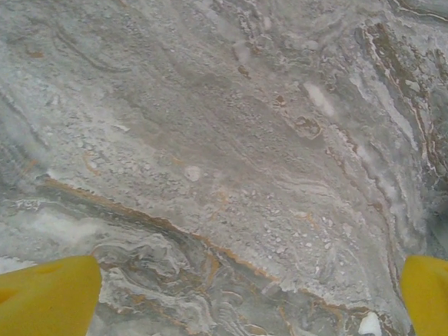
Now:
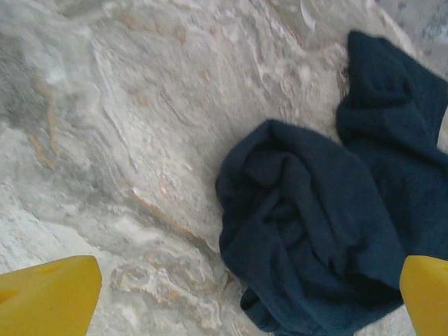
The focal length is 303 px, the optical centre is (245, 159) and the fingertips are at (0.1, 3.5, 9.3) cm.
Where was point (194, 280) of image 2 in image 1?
[164, 275]
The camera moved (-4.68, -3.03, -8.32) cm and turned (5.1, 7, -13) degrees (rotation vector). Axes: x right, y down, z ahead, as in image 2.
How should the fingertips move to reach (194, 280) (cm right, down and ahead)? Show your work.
In image 1: (164, 275)
Lens distortion: small
With the camera's turn undone = (164, 275) rotated by (-5.1, -7, 13) degrees = (89, 286)
Parallax in x = 89 - 194 = -105 px
Pixels from centre = 89 - 245 = -156 px
Depth = (focal length * move right - pixels from centre * move ahead) / parallax = (303 * (-4.68) - (-156) * (-8.32)) / (-105) = (-1418.04 - 1297.92) / (-105) = -2715.96 / (-105) = 25.9 cm
Right of the camera = (x - centre x) * depth / focal length = (194 - 245) * 25.9 / 303 = -4.4 cm
Down from the camera = (y - centre y) * depth / focal length = (280 - 159) * 25.9 / 303 = 10.3 cm
Offset = (right, down, depth) - fingertips = (-4.4, 10.3, 25.9) - (0.1, 3.5, 9.3) = (-4.5, 6.8, 16.6) cm
Between the fingers? no
